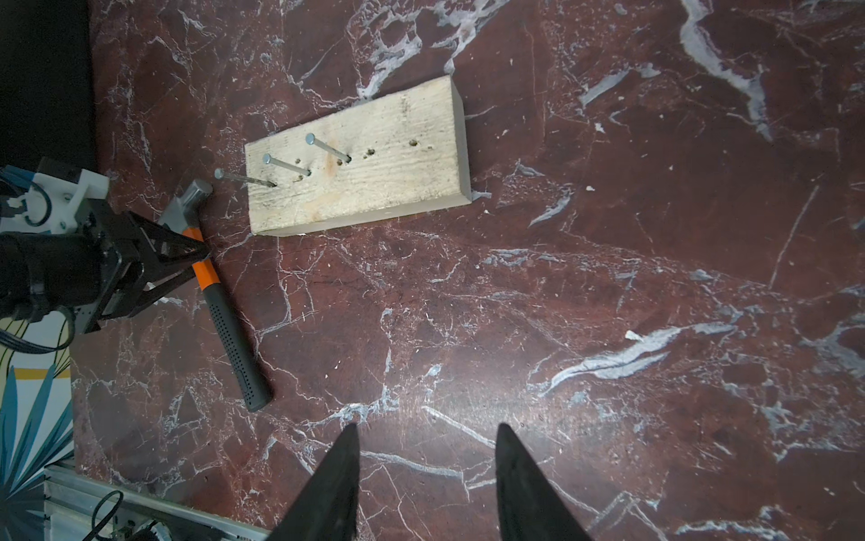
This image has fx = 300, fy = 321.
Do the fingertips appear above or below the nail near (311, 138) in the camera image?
Below.
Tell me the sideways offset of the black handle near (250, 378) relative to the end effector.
187mm to the left.
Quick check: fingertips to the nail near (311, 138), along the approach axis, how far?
154mm.
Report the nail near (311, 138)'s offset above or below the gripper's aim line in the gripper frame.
69mm up.
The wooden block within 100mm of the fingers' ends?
No.
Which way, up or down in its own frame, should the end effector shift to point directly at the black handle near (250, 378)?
Down.
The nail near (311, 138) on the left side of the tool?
Yes.
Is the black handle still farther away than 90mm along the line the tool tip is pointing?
Yes.
